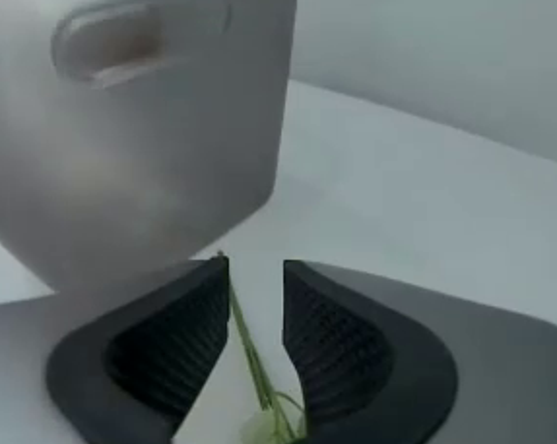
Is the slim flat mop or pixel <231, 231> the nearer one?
I can't spot any slim flat mop.
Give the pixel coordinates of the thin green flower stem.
<249, 349>
